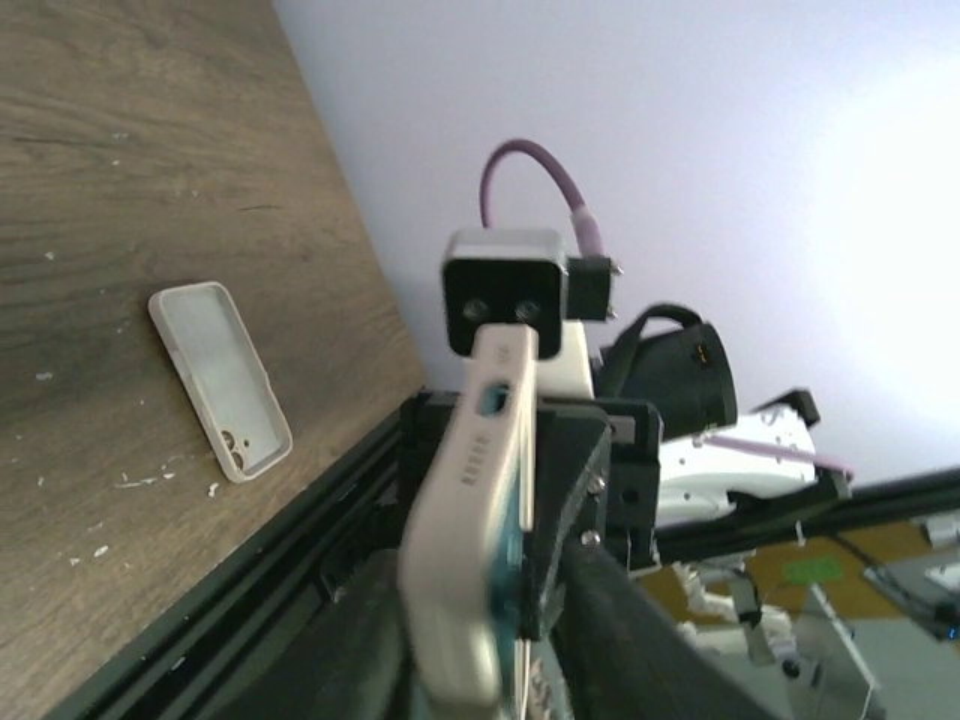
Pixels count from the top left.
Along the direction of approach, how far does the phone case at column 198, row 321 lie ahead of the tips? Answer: 345 millimeters.
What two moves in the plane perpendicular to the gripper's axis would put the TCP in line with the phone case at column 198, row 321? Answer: 219 millimeters to the left and 85 millimeters down.
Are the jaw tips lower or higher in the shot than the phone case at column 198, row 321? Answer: Lower.
